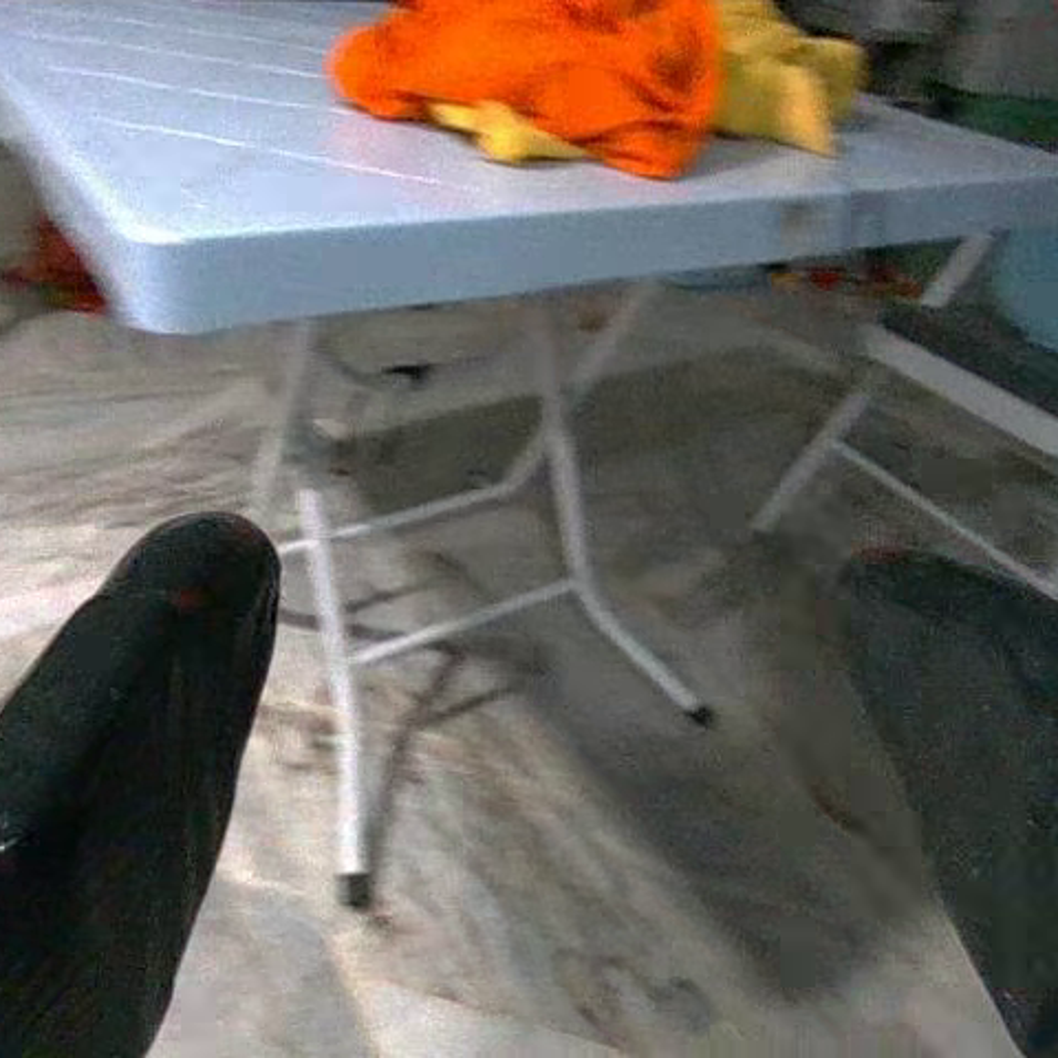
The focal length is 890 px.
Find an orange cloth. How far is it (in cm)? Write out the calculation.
Location: (618, 78)
Endpoints: (340, 88), (719, 88)
Span in pixels = 719 − 340 = 379 px
Actual span ≈ 23.0 cm
Distance from the camera = focal length × actual span / span in pixels = 890 × 23.0 / 379 = 54.0 cm
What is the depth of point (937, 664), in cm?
8.1
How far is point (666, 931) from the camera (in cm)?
90.3
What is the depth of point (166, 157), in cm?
45.6
